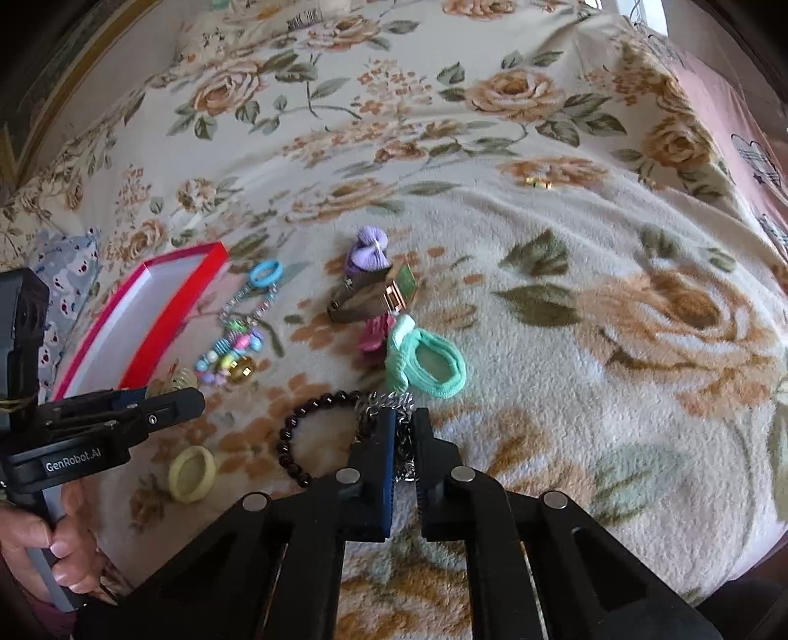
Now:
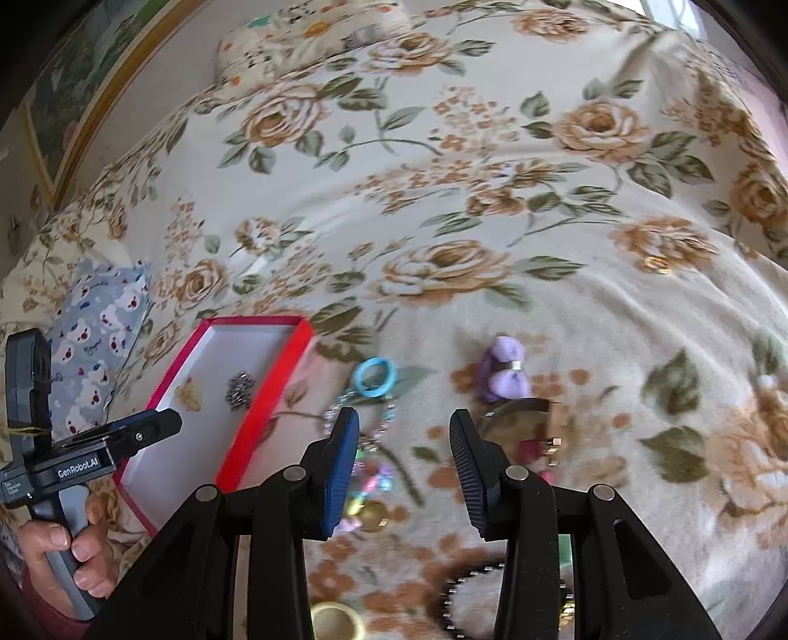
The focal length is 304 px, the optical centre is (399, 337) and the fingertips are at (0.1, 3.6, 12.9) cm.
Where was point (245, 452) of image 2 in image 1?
[157, 351]
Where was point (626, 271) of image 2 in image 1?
[505, 186]
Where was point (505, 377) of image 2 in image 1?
[365, 254]
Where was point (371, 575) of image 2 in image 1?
[230, 419]
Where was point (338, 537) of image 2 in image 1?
[213, 394]
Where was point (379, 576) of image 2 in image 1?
[236, 418]
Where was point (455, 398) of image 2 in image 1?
[325, 278]
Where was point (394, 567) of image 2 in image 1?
[249, 408]
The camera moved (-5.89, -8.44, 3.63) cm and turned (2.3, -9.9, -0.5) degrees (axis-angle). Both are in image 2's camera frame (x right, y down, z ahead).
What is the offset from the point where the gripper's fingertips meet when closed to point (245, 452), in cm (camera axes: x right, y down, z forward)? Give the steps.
Match in image 1: (157, 351)
Lens distortion: too large to triangulate
Depth by eye ~ 23.4 cm
Right of the camera ~ -13.9 cm
Down from the camera ~ 10.4 cm
Offset = (right, down, depth) - fingertips = (-13.9, 10.4, 23.4) - (0.1, 3.6, 12.9) = (-14.0, 6.8, 10.5) cm
Would closing now pinch that exact spot? no
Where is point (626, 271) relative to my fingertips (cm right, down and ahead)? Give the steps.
Match in image 1: (505, 186)
Lens distortion: too large to triangulate
Depth by eye ~ 22.8 cm
Right of the camera ~ 21.9 cm
Down from the camera ~ -6.4 cm
Offset = (right, down, depth) - fingertips = (21.9, -6.4, 22.8) - (0.1, 3.6, 12.9) = (21.8, -10.0, 9.9) cm
Would closing now pinch that exact spot? no
